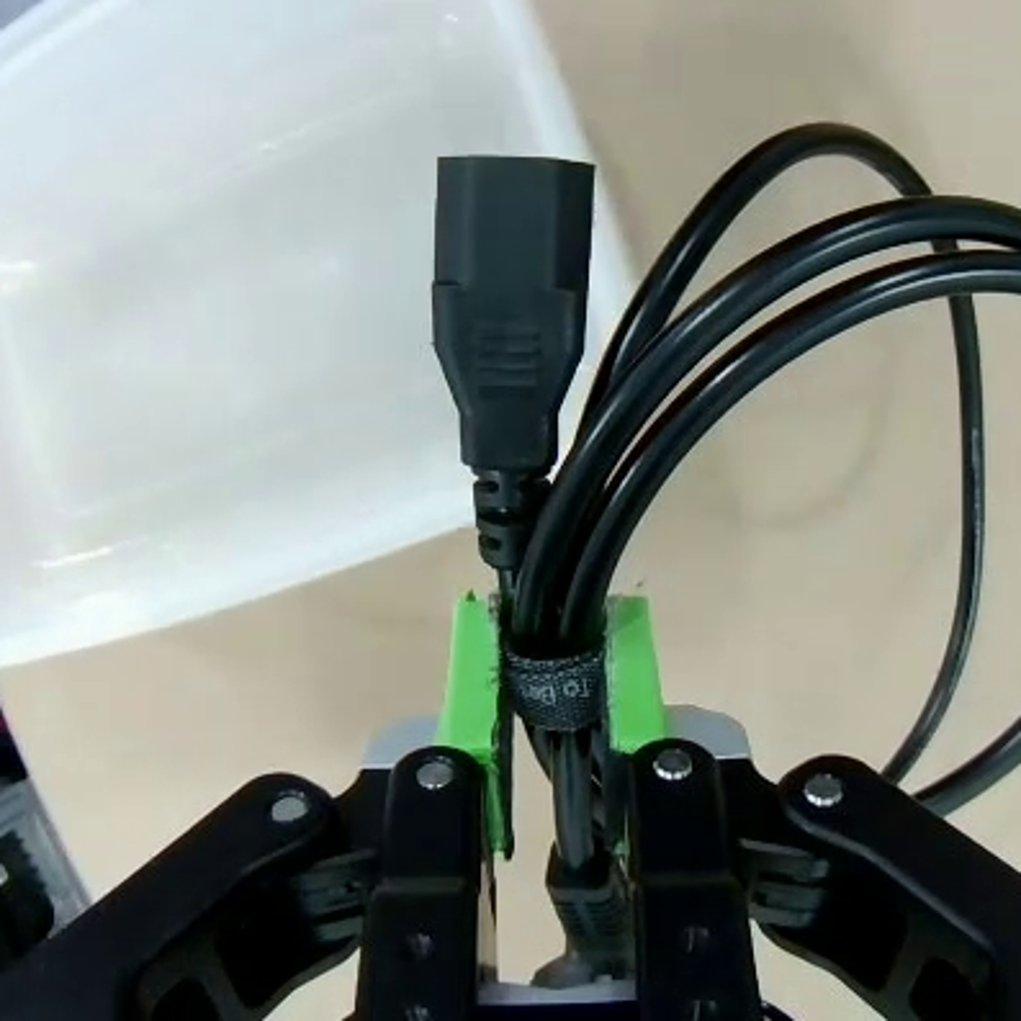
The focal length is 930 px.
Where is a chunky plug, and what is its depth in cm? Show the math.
Location: (507, 315)
Endpoints: (501, 584), (516, 158)
Apparent size = √((516 − 501)² + (584 − 158)²) = 426 px
Real size ≈ 6.3 cm
Distance from the camera = focal length × real size ÷ apparent size = 930 × 6.3 ÷ 426 = 13.8 cm
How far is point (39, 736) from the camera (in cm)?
42.7
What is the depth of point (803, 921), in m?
0.100
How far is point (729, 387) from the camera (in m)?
0.128
